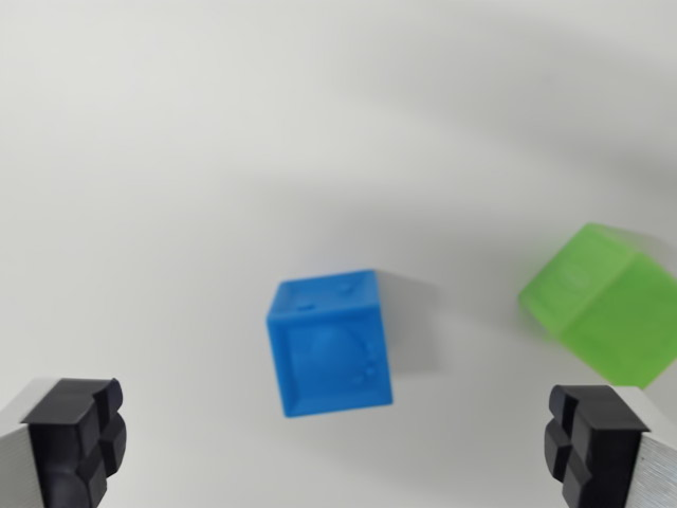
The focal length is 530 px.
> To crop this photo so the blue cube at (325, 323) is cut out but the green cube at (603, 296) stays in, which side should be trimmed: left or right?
left
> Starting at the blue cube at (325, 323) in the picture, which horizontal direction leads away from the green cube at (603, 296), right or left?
left
